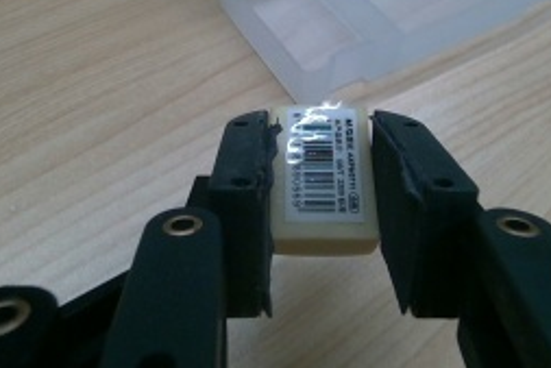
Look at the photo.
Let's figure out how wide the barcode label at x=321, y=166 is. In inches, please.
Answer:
Around 0.6 in
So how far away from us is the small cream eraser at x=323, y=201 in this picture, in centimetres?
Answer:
Around 9.1 cm
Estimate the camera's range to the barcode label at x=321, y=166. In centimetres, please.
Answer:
Around 9.5 cm
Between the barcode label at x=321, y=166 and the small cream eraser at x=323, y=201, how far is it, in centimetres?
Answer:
Around 0.8 cm
